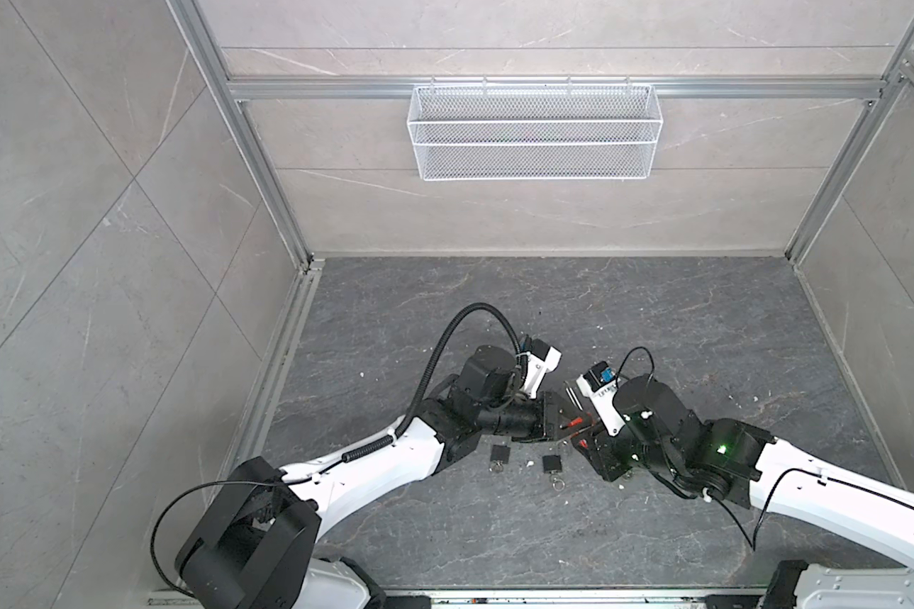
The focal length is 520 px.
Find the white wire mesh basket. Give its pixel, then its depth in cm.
(459, 140), 102.3 cm
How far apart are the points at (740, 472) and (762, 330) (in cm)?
65.0
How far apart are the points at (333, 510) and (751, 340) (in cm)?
89.5
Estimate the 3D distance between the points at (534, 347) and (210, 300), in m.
0.60
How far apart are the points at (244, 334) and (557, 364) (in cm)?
65.8
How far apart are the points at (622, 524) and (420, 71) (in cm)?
85.5
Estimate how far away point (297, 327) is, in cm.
112.5
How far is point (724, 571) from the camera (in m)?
0.80
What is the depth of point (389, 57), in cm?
90.7
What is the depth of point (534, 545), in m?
0.82
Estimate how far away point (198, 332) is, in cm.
88.3
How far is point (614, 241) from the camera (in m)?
1.24
